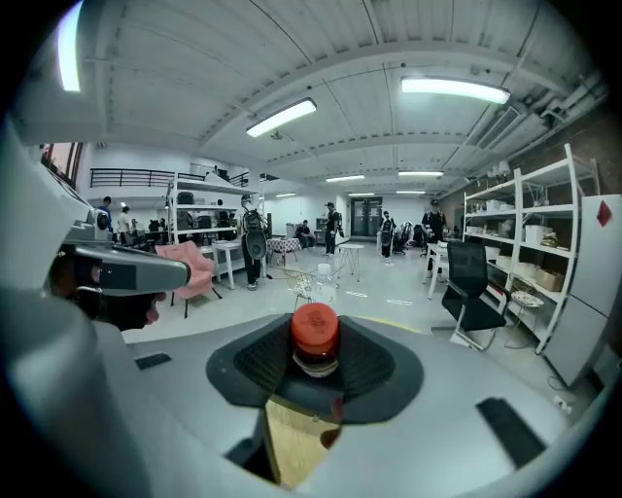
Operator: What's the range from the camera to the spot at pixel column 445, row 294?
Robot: 4 ft
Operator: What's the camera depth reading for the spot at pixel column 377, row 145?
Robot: 8 ft
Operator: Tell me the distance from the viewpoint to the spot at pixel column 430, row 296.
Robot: 6 ft
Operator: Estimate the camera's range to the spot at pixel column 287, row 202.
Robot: 19 ft
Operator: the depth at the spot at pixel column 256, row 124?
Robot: 6 ft
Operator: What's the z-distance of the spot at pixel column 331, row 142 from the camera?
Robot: 10 ft
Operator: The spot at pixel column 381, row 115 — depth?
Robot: 6 ft
